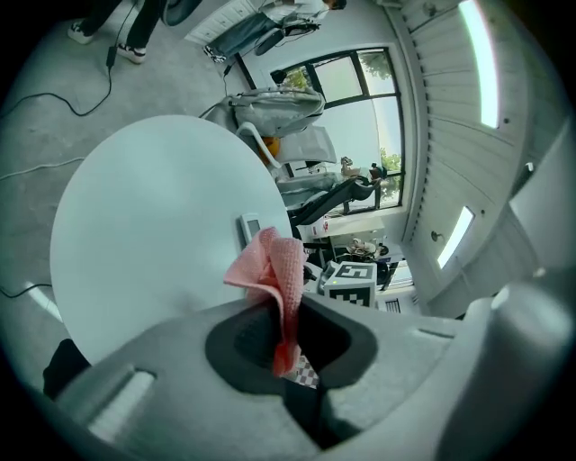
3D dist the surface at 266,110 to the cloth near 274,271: 727 mm
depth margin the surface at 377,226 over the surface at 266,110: 2351 mm
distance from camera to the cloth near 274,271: 98 mm
